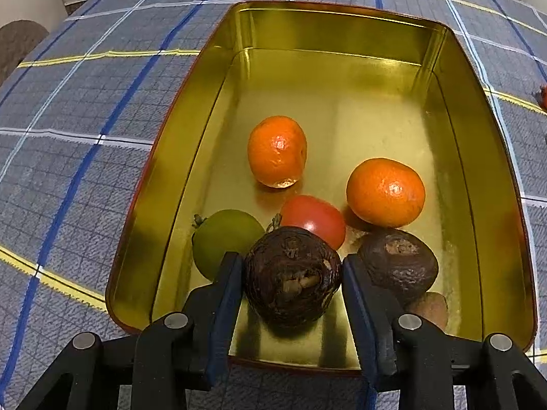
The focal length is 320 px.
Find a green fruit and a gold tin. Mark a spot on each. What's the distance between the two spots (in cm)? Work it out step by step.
Green fruit: pixel (221, 242), depth ≈ 13.0 cm
Gold tin: pixel (487, 120), depth ≈ 15.6 cm
Gap in the image plane ≈ 15.7 cm
Depth gap = 15.6 − 13.0 = 2.6 cm
Straight-line distance = √(gap in the image plane² + depth gap²) = √(15.7² + 2.6²) = 15.9 cm
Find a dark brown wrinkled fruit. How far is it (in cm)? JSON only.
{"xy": [290, 278], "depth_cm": 10.3}
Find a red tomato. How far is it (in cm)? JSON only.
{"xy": [315, 219], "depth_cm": 14.1}
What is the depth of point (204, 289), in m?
0.09
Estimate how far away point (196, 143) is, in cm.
19.0
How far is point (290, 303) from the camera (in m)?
0.10
